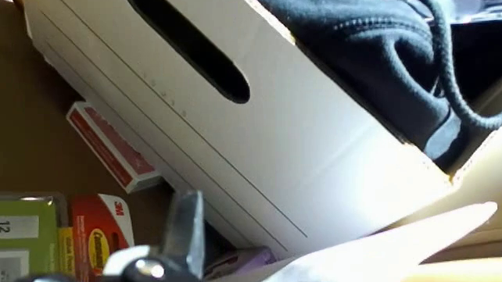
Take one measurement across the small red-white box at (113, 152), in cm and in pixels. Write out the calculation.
Actual size ≈ 9.5 cm
Edges: (70, 109), (147, 187)
Size in the image = √((147 - 70)² + (187 - 109)²) = 110 px
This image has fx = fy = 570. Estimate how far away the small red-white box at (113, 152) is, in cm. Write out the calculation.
Depth = focal length · actual size / size in the image = 570 · 9.5 / 110 = 49.2 cm
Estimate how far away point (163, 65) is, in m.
0.363
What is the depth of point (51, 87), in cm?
50.1
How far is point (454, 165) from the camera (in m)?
0.271
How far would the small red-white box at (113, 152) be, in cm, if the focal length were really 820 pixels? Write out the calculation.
Depth = focal length · actual size / size in the image = 820 · 9.5 / 110 = 70.8 cm
